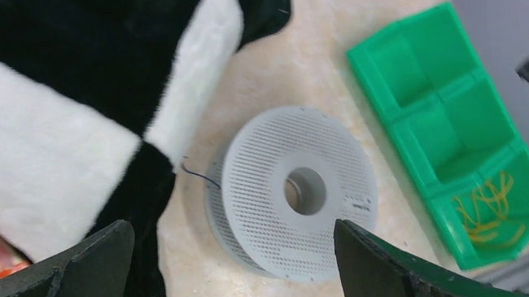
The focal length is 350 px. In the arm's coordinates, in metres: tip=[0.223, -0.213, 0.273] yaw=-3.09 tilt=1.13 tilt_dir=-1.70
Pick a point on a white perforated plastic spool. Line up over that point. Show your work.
White perforated plastic spool: pixel (295, 147)
Spot straight below the gripper: (153, 250)
Error right in the image ≈ 0.147 m
Error up in the image ≈ 0.116 m
Image right, in the arm's axes = (cos(yaw), sin(yaw)) = (cos(-3.09), sin(-3.09)) = (-0.999, -0.052)
Image up, in the arm's axes = (-sin(yaw), cos(yaw)) = (0.052, -0.999)
Move = error right × image right + error up × image up = 0.147 × (-0.999, -0.052) + 0.116 × (0.052, -0.999) = (-0.141, -0.124) m
New position = tip + move = (0.223, -0.213) + (-0.141, -0.124) = (0.082, -0.337) m
Distance to move = √((-0.141)² + (-0.124)²) = 0.188 m
Lined up before moving (within 0.02 m)? 0.188 ≥ 0.02, so no
